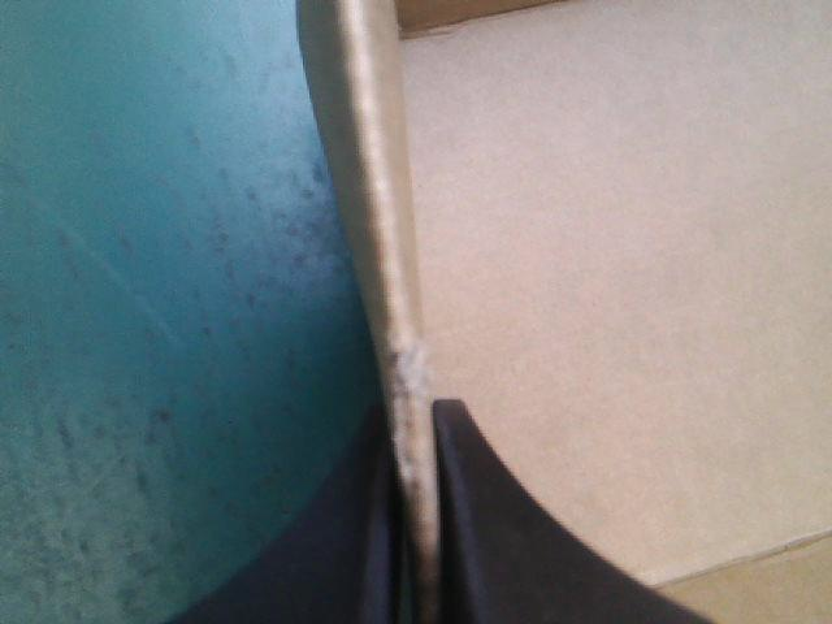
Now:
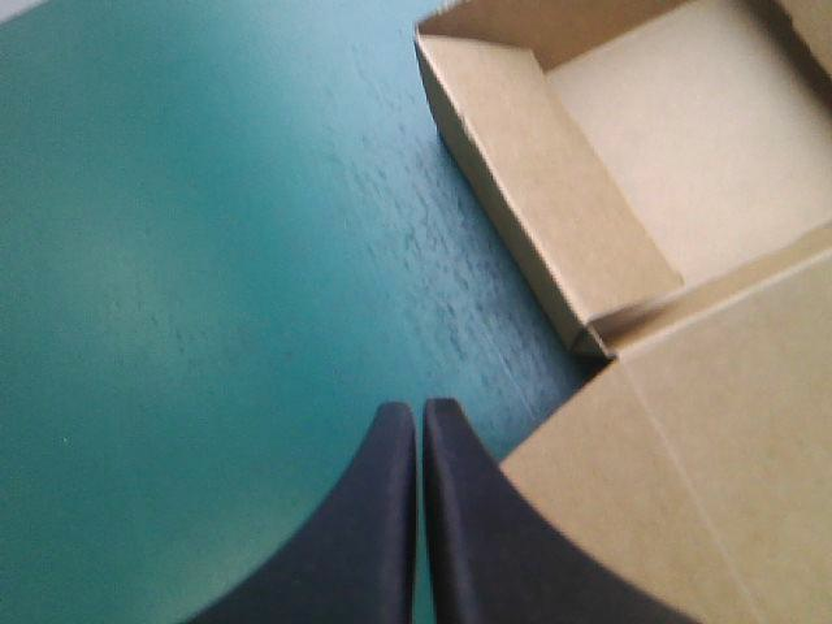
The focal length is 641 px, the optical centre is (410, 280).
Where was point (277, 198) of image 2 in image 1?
out of view
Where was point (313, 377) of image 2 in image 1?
out of view
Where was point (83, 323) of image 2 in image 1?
out of view
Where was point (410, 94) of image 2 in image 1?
[200, 67]
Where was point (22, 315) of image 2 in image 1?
out of view
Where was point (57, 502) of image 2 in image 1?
out of view
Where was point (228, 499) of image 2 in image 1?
out of view
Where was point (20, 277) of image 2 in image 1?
out of view
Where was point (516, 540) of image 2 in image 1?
on the gripper
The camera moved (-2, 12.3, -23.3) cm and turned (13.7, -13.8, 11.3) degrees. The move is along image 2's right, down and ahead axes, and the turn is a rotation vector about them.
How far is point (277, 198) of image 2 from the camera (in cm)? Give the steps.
Same point in image 1: out of view, so can't triangulate
Estimated depth ≈ 44.0 cm
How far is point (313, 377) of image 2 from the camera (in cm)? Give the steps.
Same point in image 1: out of view, so can't triangulate
Estimated depth ≈ 40.4 cm
